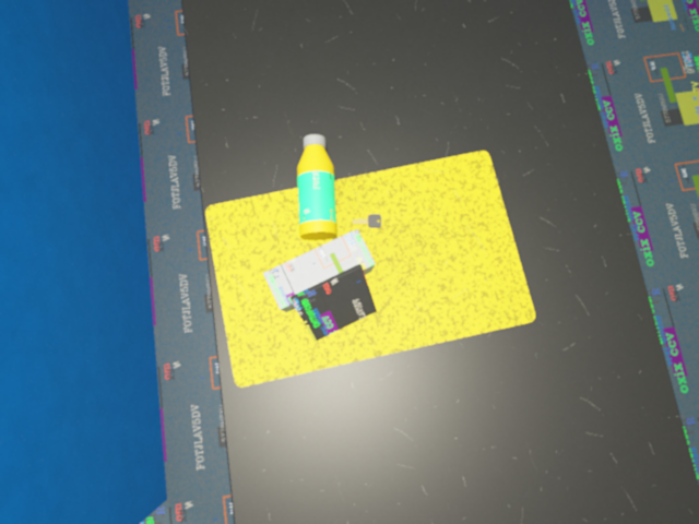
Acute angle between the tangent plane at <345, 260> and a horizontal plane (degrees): 0
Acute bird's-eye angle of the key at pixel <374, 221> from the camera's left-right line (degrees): 1
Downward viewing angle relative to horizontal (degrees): 80
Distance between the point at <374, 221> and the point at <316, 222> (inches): 3.6
